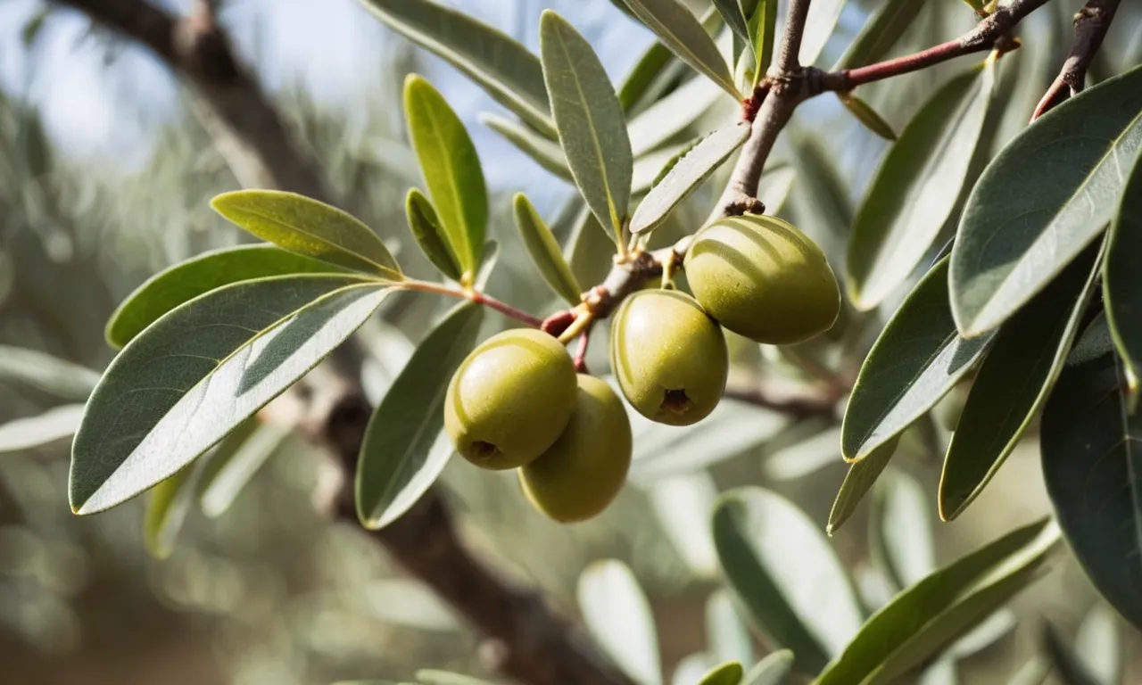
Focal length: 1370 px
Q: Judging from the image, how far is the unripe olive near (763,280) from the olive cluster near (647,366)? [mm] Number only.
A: 19
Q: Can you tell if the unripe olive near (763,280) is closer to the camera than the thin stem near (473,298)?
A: yes
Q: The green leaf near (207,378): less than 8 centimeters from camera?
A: no
